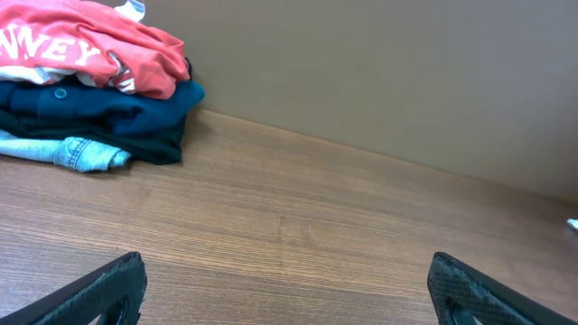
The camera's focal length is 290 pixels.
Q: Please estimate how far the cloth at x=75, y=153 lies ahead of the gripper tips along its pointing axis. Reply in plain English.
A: Still 235 mm.
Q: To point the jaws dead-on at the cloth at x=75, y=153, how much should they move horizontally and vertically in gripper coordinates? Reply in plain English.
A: It's 248 mm to the left and 65 mm down.
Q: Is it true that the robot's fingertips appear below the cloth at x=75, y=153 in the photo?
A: Yes.
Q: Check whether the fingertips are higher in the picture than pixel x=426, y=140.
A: No.
